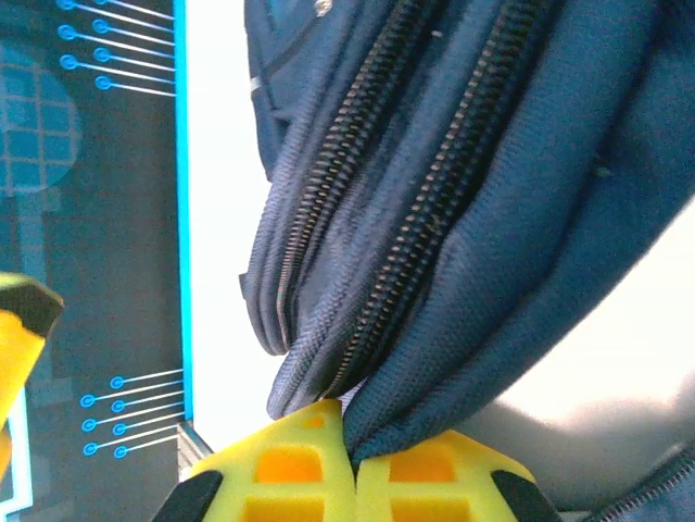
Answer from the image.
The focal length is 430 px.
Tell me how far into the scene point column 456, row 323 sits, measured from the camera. 6.5 cm, roughly.
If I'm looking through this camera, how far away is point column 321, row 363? Maybe 7.8 cm.
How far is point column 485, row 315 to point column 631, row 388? They're about 16.0 cm apart.
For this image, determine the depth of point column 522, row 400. Looks like 22.0 cm.
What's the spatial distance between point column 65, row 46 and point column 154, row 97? 11.8 cm
